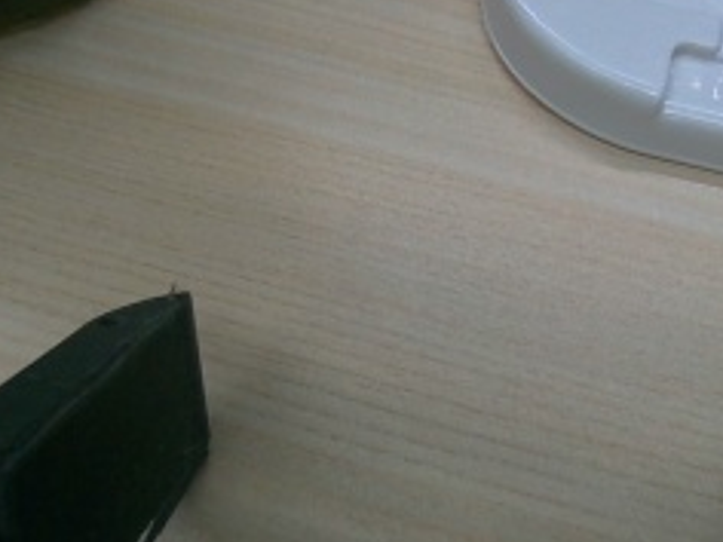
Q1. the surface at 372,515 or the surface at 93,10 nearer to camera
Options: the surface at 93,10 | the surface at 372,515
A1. the surface at 372,515

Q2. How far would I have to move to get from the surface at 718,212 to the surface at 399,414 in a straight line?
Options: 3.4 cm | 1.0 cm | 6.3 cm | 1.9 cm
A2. 6.3 cm

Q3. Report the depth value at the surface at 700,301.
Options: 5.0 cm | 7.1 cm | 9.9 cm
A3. 9.9 cm

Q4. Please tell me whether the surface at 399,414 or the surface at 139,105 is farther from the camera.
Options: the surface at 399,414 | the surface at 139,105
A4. the surface at 139,105

